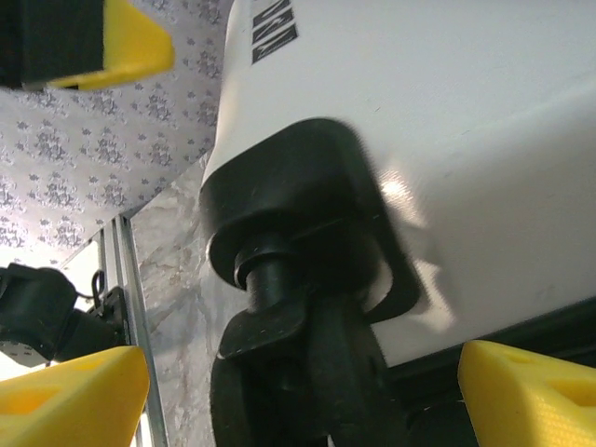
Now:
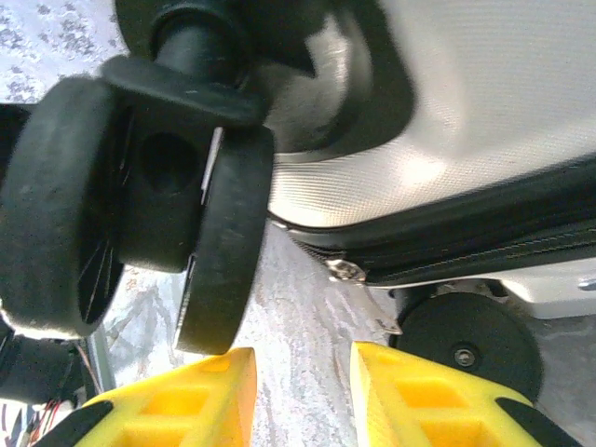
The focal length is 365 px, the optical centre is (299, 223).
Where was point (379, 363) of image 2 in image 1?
on the gripper
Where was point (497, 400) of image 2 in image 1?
on the gripper
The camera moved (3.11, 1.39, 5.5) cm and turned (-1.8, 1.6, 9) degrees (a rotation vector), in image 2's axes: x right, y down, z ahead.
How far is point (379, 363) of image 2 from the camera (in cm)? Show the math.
Same point in image 1: it moves with the camera, so can't triangulate
Estimated depth ~ 7.8 cm
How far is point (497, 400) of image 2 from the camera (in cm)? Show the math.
Same point in image 1: it moves with the camera, so can't triangulate
Estimated depth ~ 6.2 cm
